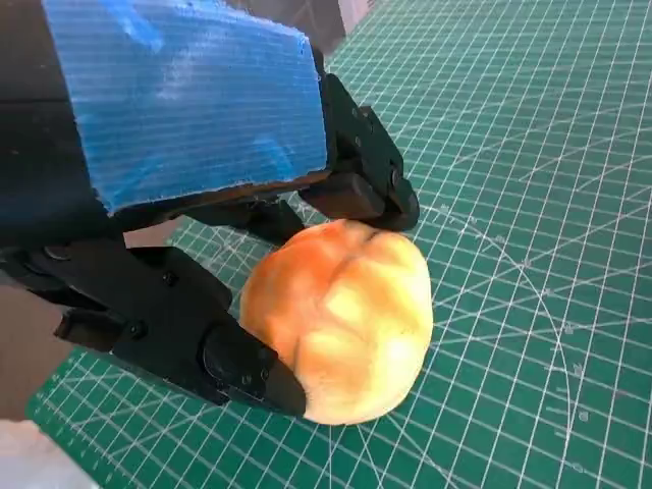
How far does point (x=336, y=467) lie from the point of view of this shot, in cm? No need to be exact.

14 cm

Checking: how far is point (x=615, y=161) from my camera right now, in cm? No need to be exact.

19 cm

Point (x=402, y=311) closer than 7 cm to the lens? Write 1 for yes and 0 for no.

0

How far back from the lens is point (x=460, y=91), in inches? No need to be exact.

10 in

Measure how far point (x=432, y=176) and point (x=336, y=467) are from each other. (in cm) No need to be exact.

14 cm

